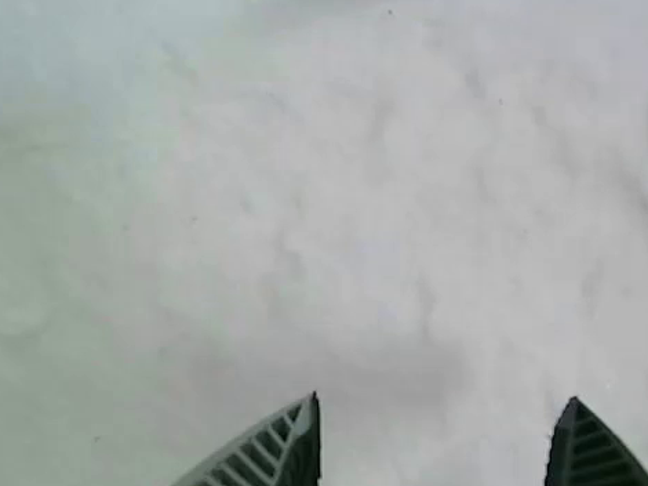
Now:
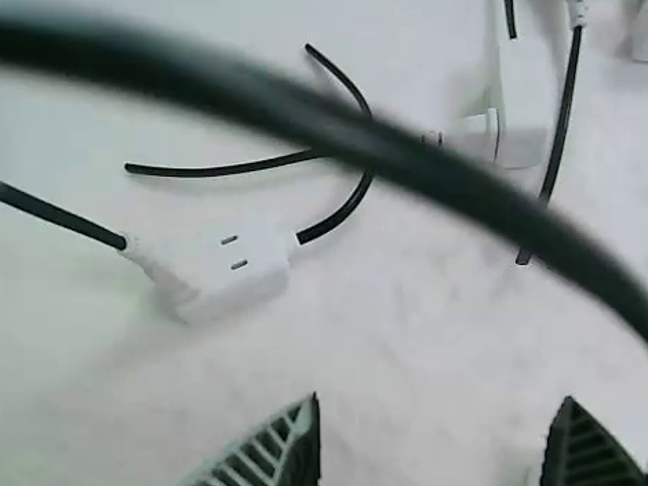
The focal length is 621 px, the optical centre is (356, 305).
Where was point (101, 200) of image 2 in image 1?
out of view
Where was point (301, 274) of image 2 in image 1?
out of view
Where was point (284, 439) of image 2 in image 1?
on the gripper
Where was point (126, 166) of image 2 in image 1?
out of view
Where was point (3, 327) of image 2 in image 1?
out of view
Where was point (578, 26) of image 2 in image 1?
out of view
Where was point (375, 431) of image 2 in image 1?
out of view
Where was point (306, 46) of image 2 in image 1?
out of view
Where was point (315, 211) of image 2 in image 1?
out of view
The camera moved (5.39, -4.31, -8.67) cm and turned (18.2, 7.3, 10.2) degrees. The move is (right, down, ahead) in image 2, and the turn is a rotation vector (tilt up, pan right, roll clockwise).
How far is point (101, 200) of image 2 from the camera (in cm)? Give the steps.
Same point in image 1: out of view, so can't triangulate
Depth by eye ≈ 28.3 cm
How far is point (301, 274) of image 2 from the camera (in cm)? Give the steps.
Same point in image 1: out of view, so can't triangulate
Depth by eye ≈ 26.7 cm
